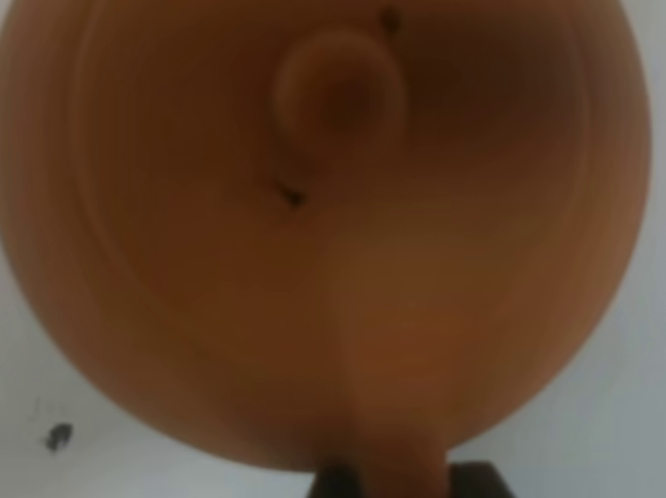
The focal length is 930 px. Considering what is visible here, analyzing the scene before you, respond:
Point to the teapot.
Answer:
(320, 175)

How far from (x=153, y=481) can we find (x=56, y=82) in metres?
0.13

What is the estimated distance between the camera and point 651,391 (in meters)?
0.37

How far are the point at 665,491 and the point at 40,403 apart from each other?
0.26m

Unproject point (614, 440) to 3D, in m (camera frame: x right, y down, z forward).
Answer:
(0.114, 0.077, 0.374)

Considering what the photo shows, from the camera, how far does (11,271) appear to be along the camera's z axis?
0.21 meters

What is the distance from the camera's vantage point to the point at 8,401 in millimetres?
219

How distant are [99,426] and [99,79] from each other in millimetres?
104

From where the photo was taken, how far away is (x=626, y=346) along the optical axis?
0.37 metres

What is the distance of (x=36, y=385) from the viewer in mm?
223

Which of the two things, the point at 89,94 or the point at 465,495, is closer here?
the point at 465,495

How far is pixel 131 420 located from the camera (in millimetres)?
250

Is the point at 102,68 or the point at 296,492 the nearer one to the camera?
the point at 102,68

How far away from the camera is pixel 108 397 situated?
0.24 m

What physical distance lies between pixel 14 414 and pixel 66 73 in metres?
0.09

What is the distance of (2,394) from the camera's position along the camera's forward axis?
0.710ft

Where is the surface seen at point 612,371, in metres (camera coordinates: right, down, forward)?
(0.112, 0.049, 0.373)

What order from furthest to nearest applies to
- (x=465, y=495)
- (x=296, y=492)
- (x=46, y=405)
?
1. (x=296, y=492)
2. (x=46, y=405)
3. (x=465, y=495)
